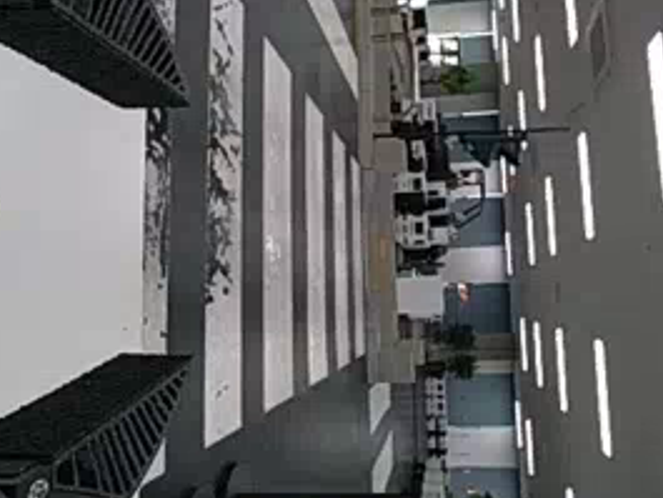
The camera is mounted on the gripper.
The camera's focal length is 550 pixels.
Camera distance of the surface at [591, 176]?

approximately 5.9 m

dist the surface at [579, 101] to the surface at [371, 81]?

approximately 2.6 m

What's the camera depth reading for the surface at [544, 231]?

approximately 9.0 m

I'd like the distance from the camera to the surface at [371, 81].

approximately 6.8 m

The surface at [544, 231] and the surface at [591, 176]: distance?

approximately 3.3 m

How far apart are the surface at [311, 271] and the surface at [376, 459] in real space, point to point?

approximately 3.7 m

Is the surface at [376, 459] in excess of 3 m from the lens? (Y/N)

Y

